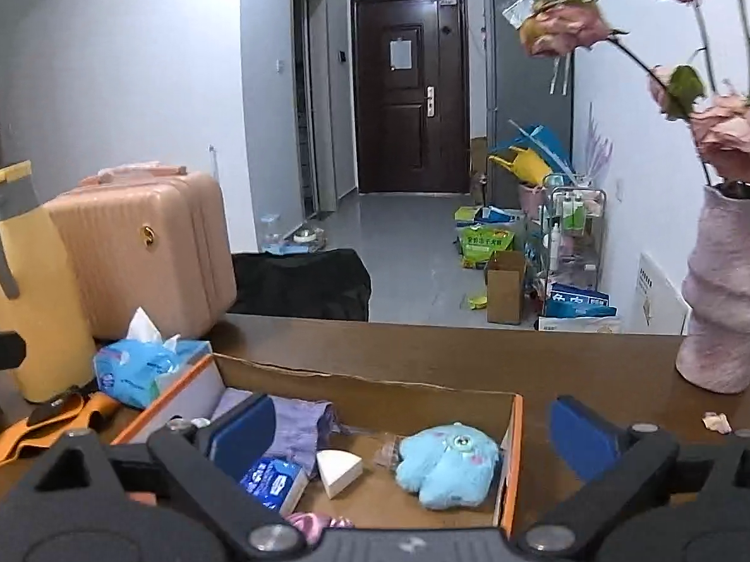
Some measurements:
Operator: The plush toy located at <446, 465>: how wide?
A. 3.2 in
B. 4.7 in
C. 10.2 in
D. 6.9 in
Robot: A
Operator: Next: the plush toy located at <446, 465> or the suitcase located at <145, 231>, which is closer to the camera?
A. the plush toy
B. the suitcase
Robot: A
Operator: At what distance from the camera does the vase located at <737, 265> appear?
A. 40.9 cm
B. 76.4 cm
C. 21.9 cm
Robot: A
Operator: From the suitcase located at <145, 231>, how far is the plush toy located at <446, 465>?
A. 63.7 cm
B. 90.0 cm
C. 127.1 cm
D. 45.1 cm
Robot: D
